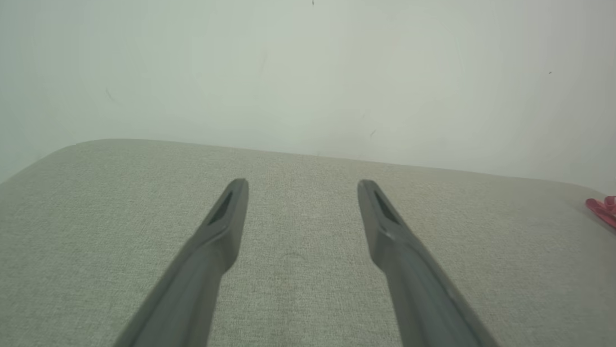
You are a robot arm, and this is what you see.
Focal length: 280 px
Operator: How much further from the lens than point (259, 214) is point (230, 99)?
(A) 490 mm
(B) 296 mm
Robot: B
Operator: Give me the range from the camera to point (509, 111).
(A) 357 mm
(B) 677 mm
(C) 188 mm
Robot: B
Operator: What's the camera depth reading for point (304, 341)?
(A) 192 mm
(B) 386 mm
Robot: A
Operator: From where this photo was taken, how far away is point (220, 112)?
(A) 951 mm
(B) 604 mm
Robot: B
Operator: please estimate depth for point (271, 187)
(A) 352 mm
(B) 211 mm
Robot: A
